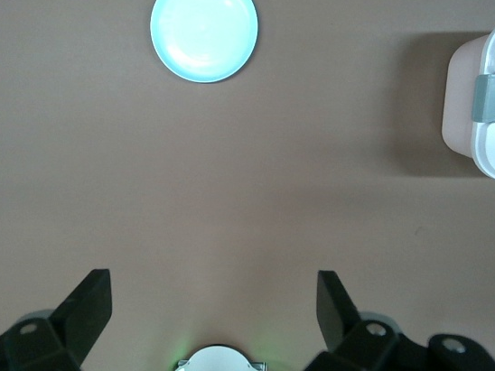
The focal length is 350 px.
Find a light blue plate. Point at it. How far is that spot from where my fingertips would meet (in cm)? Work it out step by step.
Where the fingertips would meet: at (213, 290), depth ≈ 16.4 cm
Light blue plate: at (203, 18), depth ≈ 60.7 cm
Ahead = object depth - fingertip depth = 60.7 - 16.4 = 44.3 cm
Right of the fingertips ≈ -4.6 cm
Down from the fingertips ≈ -30.5 cm
Distance = √(ahead² + right² + down²) = √(44.3² + (-4.6)² + (-30.5)²) = 54.0 cm
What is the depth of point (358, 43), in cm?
61.2
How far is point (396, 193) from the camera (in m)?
0.66
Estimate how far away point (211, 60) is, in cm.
61.9
